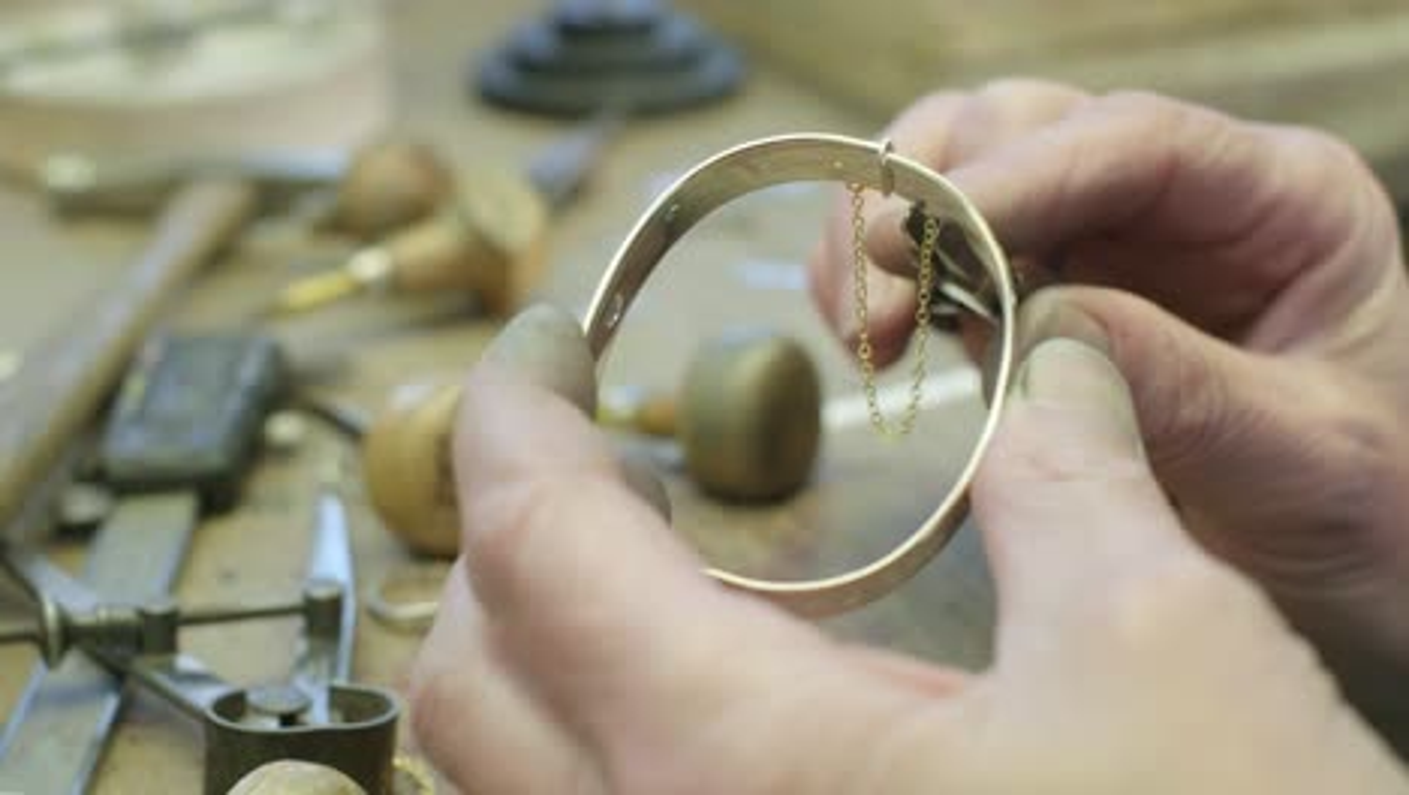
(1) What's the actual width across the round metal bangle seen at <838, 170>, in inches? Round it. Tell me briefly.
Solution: Around 3 in across.
